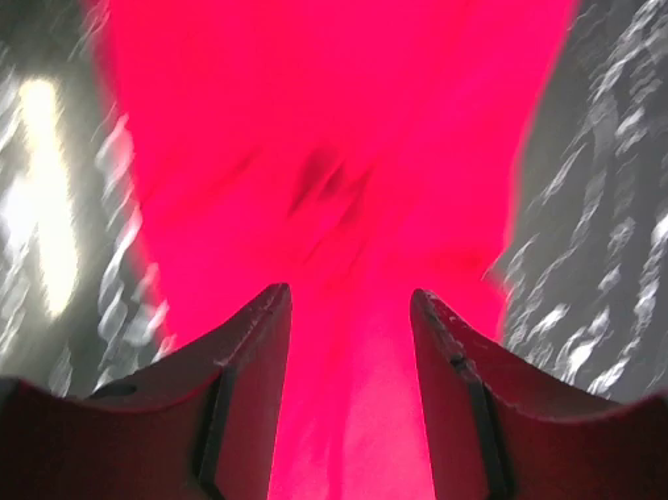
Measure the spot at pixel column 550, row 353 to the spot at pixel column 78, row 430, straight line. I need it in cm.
approx. 35.1 cm
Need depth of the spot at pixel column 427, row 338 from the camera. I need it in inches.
approx. 5.0 in
